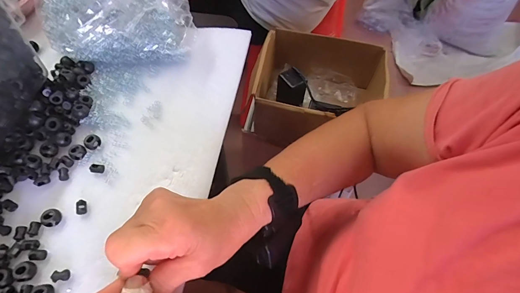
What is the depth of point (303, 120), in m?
0.65
